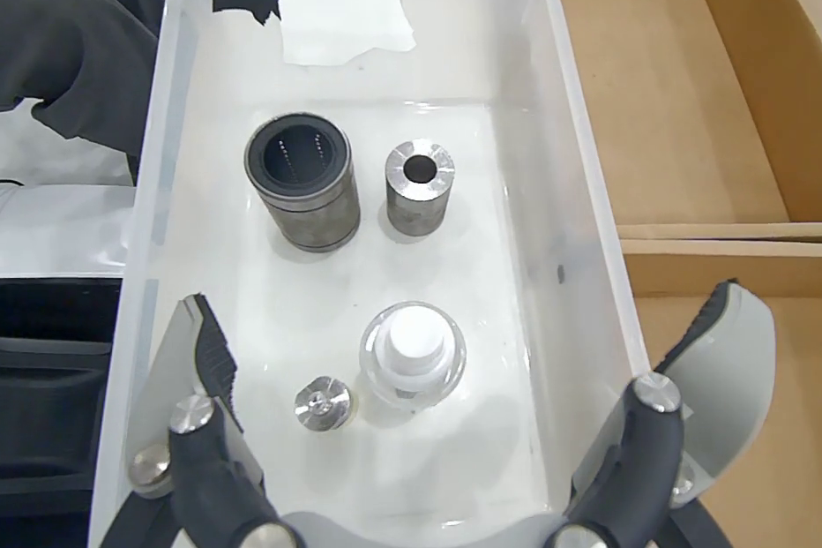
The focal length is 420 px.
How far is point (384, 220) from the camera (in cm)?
27.8
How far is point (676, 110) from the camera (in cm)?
32.5
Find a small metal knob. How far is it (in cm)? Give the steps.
Location: (323, 404)
Opposite edges: (307, 385), (341, 425)
Size in pixels = √((341 - 307)² + (425 - 385)²) = 52 px
Actual size ≈ 2.5 cm
Depth = focal length · actual size / size in pixels = 420 · 2.5 / 52 = 20.2 cm
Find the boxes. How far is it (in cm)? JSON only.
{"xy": [669, 84], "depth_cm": 33.3}
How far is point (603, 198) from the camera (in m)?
0.18
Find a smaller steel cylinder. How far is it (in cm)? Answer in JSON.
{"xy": [420, 187], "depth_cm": 23.0}
